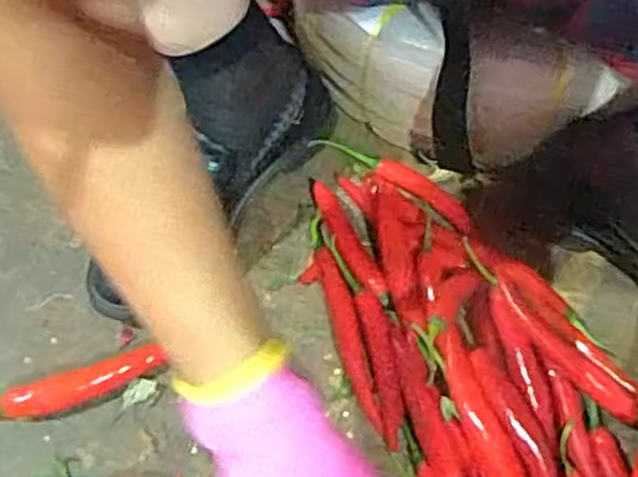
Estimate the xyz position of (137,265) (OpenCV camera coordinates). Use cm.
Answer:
(-8.1, 1.3, 34.8)

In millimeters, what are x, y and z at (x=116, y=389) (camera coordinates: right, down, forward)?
(-141, 108, 541)

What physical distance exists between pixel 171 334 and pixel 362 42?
279 mm

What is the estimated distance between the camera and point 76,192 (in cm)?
33.7

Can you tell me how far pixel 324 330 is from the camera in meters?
0.554

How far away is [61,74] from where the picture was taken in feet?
1.051

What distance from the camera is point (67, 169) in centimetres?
33.1

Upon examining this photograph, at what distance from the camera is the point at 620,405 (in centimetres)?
49.5

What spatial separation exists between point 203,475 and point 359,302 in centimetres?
16.2

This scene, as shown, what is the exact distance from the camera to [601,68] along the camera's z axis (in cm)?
50.6

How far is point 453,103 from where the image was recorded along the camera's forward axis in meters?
0.506

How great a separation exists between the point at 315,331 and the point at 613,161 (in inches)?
9.51

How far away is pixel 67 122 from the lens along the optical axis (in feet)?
1.060

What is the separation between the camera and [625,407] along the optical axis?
49.5cm

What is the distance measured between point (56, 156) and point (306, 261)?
10.79 inches

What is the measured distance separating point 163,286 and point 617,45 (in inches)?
11.20

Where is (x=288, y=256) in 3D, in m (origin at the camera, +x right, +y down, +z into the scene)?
(-0.022, 0.015, 0.585)
